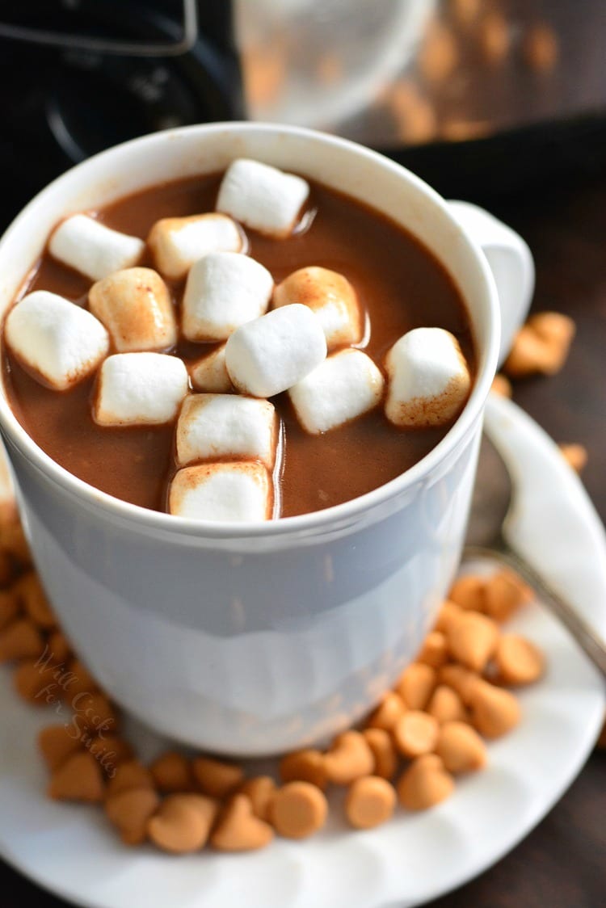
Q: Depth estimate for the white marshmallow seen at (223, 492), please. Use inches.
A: 9.5 in
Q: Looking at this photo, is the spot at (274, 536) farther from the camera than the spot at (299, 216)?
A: no
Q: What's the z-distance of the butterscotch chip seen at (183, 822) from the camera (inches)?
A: 11.3 in
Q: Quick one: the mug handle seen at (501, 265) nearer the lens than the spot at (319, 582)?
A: no
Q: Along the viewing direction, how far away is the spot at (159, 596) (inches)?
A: 9.8 in
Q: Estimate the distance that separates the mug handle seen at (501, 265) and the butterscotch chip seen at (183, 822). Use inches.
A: 4.4 in
